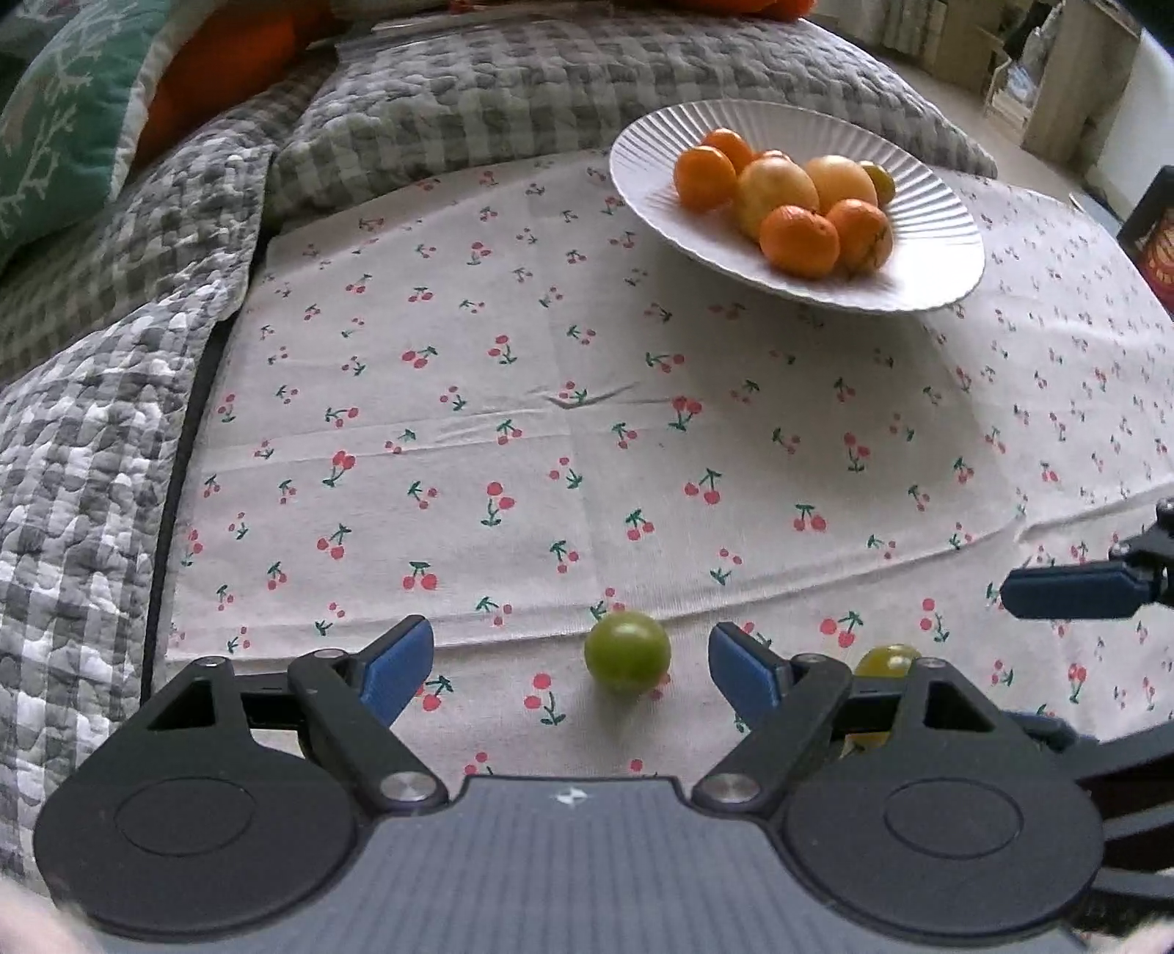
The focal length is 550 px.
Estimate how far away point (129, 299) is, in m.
0.26
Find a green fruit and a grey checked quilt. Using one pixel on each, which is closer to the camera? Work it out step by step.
Green fruit: at (628, 652), depth ≈ 16.6 cm
Grey checked quilt: at (514, 81), depth ≈ 28.7 cm
Compare the depths: 16.6 < 28.7
Answer: green fruit
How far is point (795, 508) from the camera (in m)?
0.20
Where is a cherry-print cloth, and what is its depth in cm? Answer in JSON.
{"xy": [558, 412], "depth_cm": 23.1}
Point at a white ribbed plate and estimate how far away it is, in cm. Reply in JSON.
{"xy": [947, 243], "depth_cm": 22.3}
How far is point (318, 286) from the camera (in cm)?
28.5
